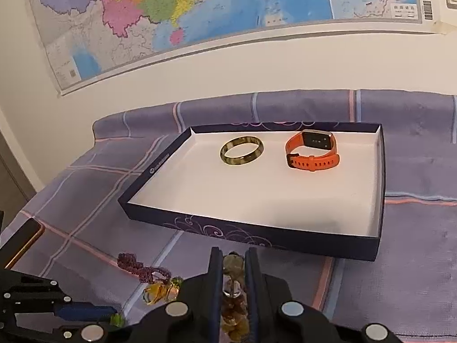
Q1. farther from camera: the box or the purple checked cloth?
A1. That would be the box.

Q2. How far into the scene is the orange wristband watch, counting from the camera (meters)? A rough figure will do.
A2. Roughly 0.35 m from the viewpoint.

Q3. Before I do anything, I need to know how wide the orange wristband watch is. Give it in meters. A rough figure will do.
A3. 0.07 m or so.

